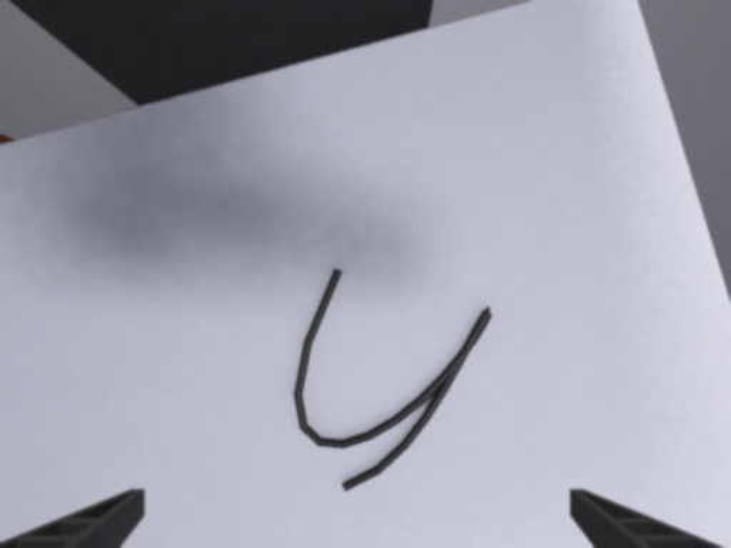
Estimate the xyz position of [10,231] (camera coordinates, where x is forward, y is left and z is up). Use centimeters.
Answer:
(33.2, 23.5, 2.8)

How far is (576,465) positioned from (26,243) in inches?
15.19

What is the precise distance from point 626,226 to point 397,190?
15.0cm

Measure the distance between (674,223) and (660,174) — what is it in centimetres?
3.3

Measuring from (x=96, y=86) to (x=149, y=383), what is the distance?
1.119 metres

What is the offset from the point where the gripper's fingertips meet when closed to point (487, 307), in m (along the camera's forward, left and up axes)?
(0.200, -0.080, 0.034)

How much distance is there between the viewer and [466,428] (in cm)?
32.1

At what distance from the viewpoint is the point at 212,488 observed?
32.2 centimetres

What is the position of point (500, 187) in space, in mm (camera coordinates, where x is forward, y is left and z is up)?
(328, -88, 57)

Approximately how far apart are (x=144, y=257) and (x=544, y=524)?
12.18 inches

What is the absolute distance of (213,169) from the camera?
0.332 metres

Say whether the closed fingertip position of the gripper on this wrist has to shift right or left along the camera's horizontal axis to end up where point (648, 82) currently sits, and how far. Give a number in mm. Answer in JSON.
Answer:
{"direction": "right", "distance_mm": 188}

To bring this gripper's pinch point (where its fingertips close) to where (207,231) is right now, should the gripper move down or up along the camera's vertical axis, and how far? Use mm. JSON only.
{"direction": "up", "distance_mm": 83}

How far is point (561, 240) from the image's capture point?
0.325m

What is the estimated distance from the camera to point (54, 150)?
0.334 m

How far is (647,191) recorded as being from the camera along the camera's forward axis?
32.6 centimetres

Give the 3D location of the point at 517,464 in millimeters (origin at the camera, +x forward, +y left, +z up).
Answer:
(319, -97, -121)

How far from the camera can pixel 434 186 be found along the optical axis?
329 mm

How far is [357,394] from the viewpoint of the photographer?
1.059 ft

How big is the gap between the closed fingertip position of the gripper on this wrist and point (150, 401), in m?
0.248

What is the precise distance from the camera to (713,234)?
44.98 inches

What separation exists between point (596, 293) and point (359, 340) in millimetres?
156
